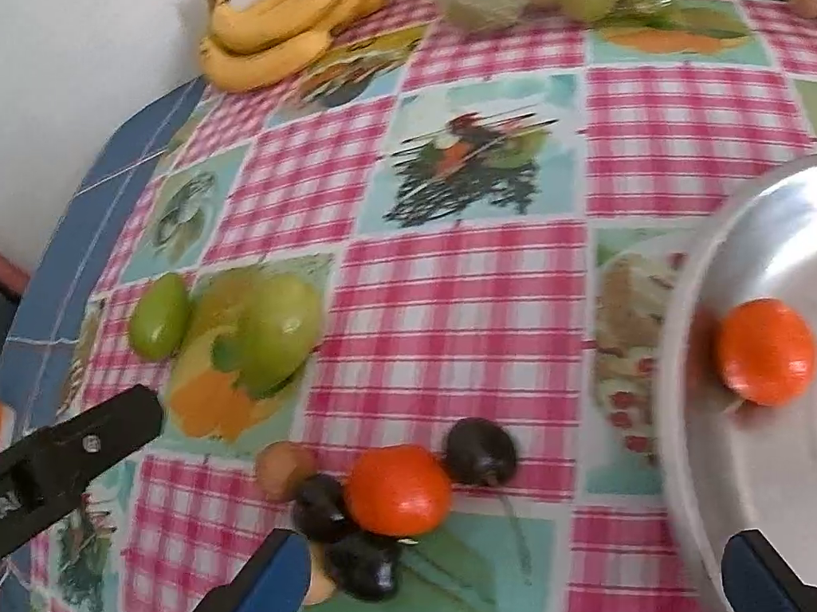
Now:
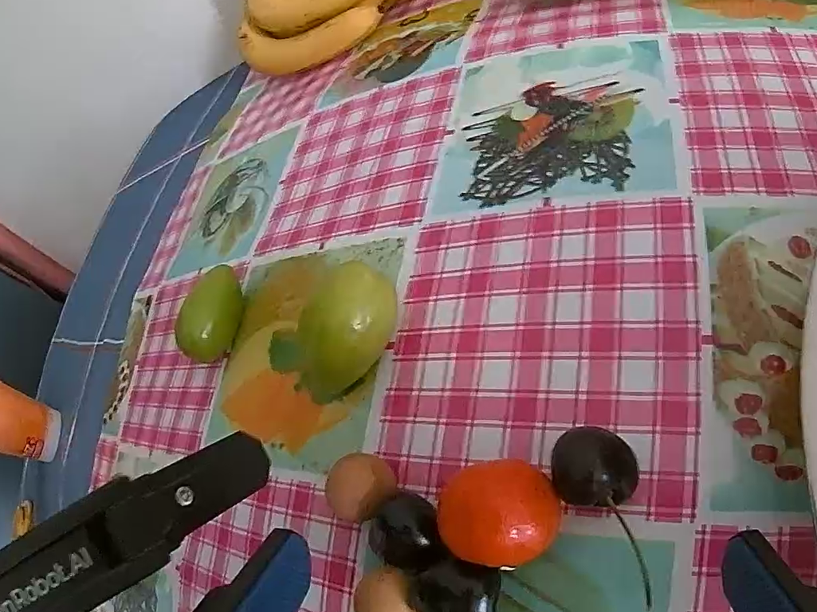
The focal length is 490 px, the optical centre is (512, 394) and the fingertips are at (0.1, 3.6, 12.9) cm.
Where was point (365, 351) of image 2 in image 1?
[293, 353]
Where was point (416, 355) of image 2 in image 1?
[337, 357]
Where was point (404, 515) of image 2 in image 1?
[320, 495]
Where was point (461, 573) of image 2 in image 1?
[367, 544]
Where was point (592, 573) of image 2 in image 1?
[480, 546]
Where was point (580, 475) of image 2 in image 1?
[466, 459]
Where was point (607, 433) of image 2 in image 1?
[493, 424]
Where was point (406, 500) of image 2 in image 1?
[323, 482]
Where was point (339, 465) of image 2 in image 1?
[266, 452]
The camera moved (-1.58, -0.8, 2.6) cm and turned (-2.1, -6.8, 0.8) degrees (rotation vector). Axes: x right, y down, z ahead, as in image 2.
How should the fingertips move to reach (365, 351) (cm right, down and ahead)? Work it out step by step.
Same point in image 1: (293, 353)
Lens distortion: too large to triangulate
Estimated depth ~ 18.7 cm
Right of the camera ~ -5.8 cm
Down from the camera ~ -1.7 cm
From the fingertips = (right, down, depth) - fingertips = (-5.8, -1.7, 18.7) - (0.1, 3.6, 12.9) = (-5.9, -5.3, 5.8) cm
Between the fingers? no
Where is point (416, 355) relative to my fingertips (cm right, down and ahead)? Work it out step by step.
Same point in image 1: (337, 357)
Lens distortion: too large to triangulate
Estimated depth ~ 20.0 cm
Right of the camera = (x - centre x) * depth / focal length = (416 - 512) * 20.0 / 490 = -3.9 cm
Down from the camera = (y - centre y) * depth / focal length = (355 - 394) * 20.0 / 490 = -1.6 cm
From the fingertips = (right, down, depth) - fingertips = (-3.9, -1.6, 20.0) - (0.1, 3.6, 12.9) = (-4.0, -5.2, 7.1) cm
Between the fingers? no
